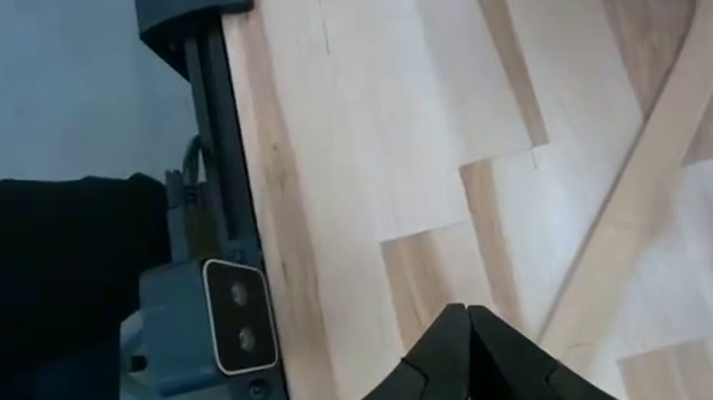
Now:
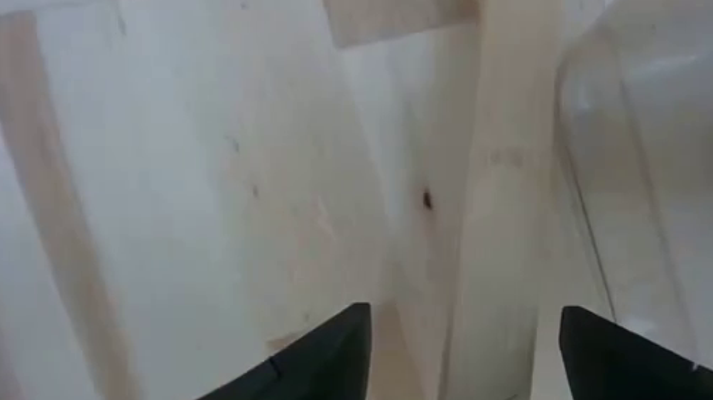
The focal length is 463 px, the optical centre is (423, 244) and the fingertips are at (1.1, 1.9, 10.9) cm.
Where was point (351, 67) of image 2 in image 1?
[687, 178]
